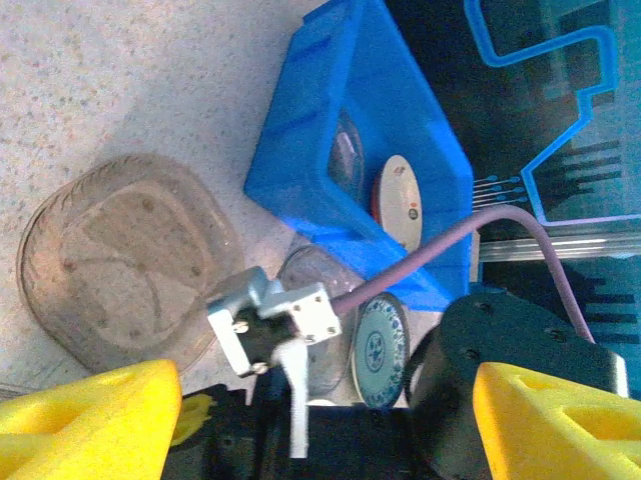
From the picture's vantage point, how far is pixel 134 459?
7.4cm

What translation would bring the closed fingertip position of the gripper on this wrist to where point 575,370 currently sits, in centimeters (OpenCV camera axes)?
(8.6, 1.1, 3.9)

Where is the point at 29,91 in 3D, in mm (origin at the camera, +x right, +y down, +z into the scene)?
(-170, -87, 225)

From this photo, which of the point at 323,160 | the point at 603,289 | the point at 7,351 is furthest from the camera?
the point at 603,289

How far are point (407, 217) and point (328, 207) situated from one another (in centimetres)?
29.3

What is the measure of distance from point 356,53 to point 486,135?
35.0 cm

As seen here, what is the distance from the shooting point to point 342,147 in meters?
0.458

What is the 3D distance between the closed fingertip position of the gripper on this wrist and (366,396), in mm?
420

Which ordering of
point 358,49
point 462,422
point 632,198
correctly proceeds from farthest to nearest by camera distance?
point 632,198 → point 358,49 → point 462,422

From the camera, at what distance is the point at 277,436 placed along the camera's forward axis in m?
0.172

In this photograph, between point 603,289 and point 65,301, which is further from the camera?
point 603,289

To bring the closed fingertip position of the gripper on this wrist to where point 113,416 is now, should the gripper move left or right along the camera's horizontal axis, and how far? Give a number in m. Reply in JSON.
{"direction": "left", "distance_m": 0.037}

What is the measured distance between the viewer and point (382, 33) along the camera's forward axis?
41.8 centimetres

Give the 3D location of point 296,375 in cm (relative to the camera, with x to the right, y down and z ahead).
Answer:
(-1.0, 5.7, 16.4)

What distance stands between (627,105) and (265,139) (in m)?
0.564

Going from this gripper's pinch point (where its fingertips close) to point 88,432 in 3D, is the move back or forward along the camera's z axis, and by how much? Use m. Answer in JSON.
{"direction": "back", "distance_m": 0.032}

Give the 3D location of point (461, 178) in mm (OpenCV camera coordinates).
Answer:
(223, -97, 616)

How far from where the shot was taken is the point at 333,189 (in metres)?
0.296

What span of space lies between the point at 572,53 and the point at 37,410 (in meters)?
0.667

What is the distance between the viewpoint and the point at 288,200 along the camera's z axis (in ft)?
1.111

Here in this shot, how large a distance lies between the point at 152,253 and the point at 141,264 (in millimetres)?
11

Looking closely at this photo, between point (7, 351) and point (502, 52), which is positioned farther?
point (502, 52)

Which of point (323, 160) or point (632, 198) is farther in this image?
point (632, 198)

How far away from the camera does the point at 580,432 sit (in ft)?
0.198

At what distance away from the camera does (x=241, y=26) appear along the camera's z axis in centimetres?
36.9

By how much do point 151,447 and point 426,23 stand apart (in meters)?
0.590

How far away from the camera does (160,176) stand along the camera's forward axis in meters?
0.287
